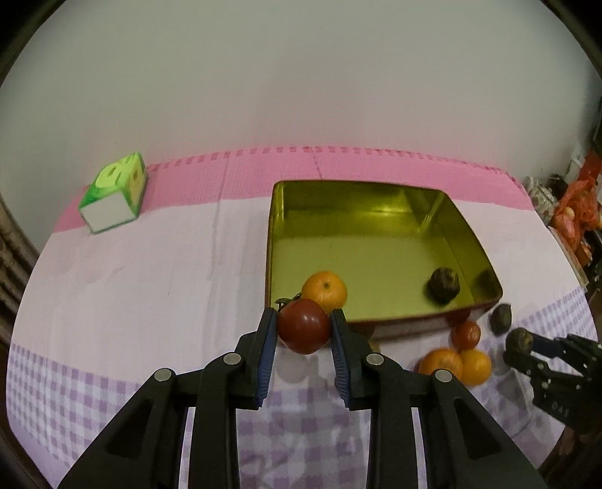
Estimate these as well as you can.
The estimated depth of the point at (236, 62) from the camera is 28 centimeters.
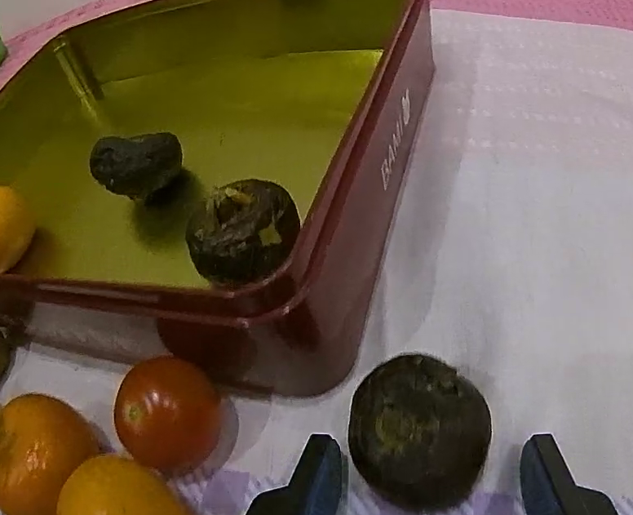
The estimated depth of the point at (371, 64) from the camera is 23 centimeters.
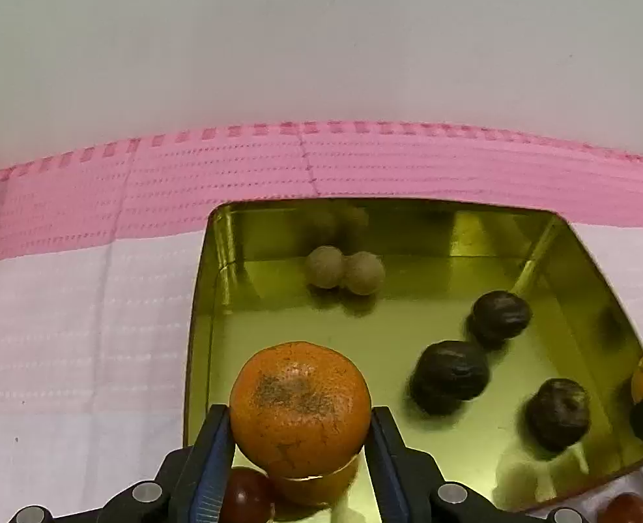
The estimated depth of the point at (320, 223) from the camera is 24 centimeters.
